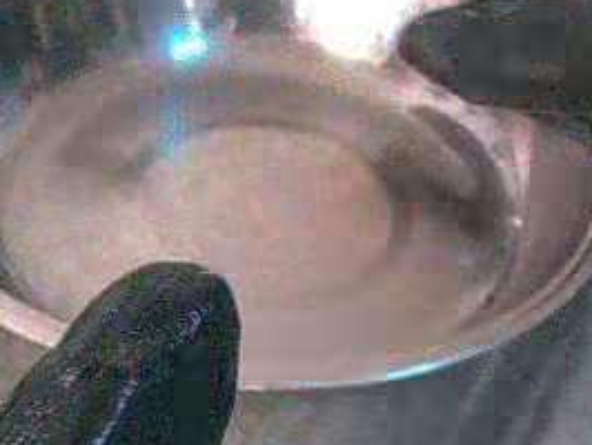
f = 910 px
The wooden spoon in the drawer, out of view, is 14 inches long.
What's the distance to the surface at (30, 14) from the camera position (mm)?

The camera is 246mm from the surface at (30, 14).

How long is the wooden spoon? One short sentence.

The wooden spoon is 14 inches long.

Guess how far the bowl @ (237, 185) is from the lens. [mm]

The camera is 235mm from the bowl @ (237, 185).

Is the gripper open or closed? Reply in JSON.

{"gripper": "open"}

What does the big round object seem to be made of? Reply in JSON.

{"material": "metal"}

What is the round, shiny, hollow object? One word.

Bowl

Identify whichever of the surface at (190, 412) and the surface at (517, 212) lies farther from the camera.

the surface at (517, 212)

